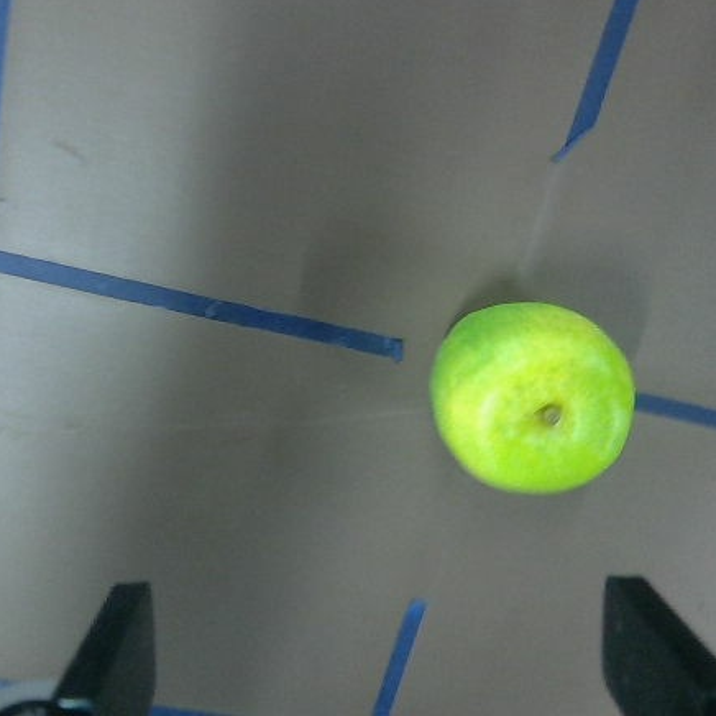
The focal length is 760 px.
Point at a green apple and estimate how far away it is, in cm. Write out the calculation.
Pixel: (531, 383)
Opposite edges: (432, 398), (633, 398)
Apparent span = 633 - 432 = 201 px
Actual span ≈ 8.7 cm
Depth = focal length · actual span / apparent span = 760 · 8.7 / 201 = 32.9 cm
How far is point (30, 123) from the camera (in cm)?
36.0
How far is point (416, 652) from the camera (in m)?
0.48
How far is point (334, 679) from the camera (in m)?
0.48
